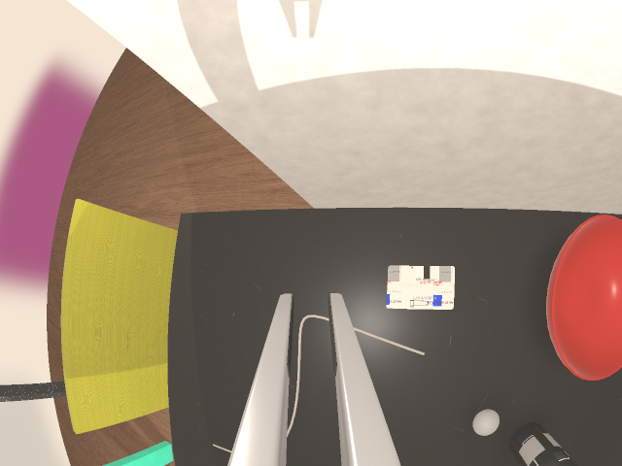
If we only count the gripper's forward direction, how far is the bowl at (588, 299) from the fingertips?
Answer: 0.053 metres
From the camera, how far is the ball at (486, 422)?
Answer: 0.209 metres
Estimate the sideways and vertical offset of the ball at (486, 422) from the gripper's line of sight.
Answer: right: 0.207 metres, then down: 0.215 metres
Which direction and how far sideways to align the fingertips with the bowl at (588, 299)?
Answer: right: 0.376 metres
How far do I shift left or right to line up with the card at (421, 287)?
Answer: right: 0.137 metres
